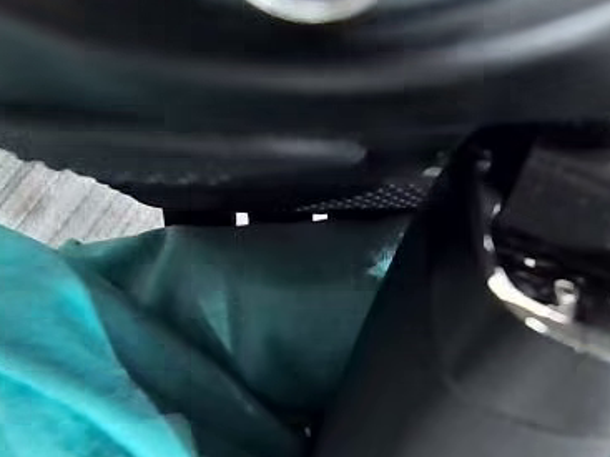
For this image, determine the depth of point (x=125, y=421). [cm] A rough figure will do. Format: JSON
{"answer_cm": 7}

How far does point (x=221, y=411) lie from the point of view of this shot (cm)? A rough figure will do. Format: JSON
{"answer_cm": 8}

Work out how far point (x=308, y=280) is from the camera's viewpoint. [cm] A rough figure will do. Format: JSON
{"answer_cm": 9}

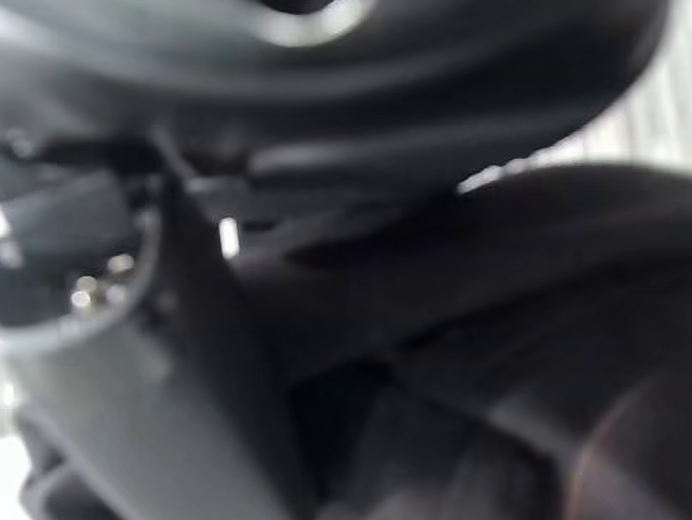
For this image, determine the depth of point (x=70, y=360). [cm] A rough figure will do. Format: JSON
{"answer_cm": 5}

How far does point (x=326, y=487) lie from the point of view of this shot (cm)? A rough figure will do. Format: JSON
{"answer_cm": 7}

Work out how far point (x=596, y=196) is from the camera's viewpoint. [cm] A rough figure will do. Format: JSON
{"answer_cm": 9}

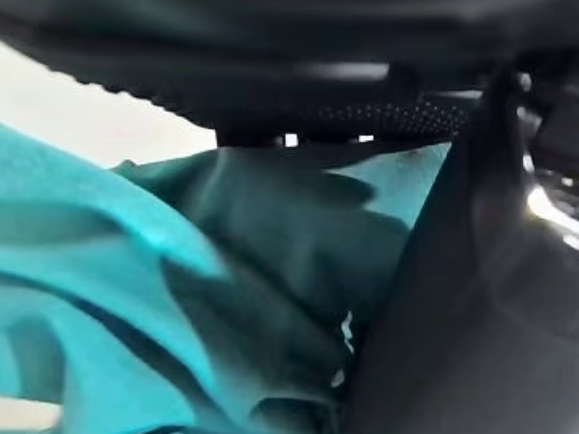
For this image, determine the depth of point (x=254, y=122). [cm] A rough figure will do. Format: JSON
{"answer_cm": 8}

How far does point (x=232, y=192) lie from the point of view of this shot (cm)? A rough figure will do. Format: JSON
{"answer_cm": 9}

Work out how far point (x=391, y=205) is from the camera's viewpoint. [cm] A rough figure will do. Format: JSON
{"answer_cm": 9}

